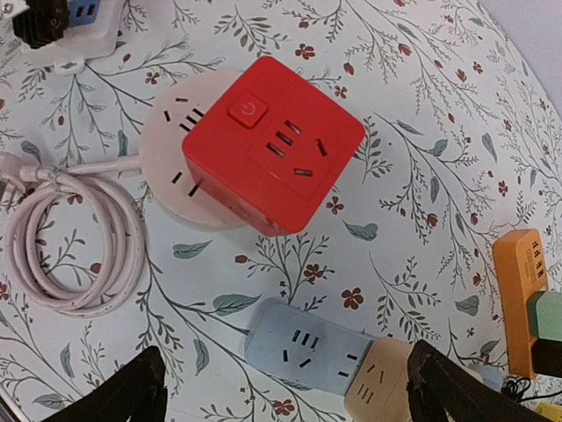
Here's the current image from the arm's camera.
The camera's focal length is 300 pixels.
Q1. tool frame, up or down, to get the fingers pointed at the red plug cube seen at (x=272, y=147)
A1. up

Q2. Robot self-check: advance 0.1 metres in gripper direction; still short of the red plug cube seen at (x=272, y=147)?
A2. no

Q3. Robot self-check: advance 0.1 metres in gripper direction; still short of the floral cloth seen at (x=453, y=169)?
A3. yes

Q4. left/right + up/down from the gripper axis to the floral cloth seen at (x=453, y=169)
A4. 0.153 metres to the right, 0.020 metres up

